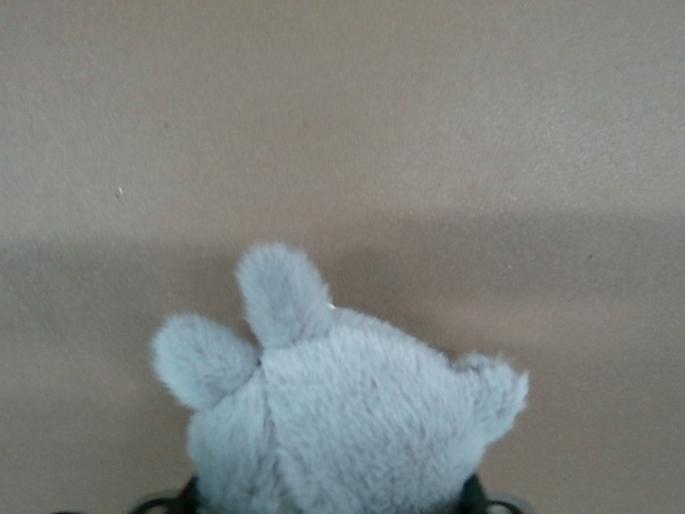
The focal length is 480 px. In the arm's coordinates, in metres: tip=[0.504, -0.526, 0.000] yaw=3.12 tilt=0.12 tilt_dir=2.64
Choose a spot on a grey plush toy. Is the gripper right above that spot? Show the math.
Grey plush toy: at (342, 418)
Going straight down, the gripper lands at: (340, 479)
Error right in the picture ~ 0.000 m
Error up in the picture ~ 0.040 m
Picture right, in the arm's axes = (cos(yaw), sin(yaw)) = (cos(3.12), sin(3.12)) = (-1.000, 0.022)
Picture up, in the arm's axes = (-sin(yaw), cos(yaw)) = (-0.022, -1.000)
Move = error right * picture right + error up * picture up = 0.000 * (-1.000, 0.022) + 0.040 * (-0.022, -1.000) = (-0.001, -0.040) m
Target = tip + move = (0.504, -0.526) + (-0.001, -0.040) = (0.503, -0.566) m
Distance to move = sqrt((-0.001)**2 + (-0.040)**2) = 0.040 m
Lined up (within 0.02 m)? 0.040 >= 0.02, so no
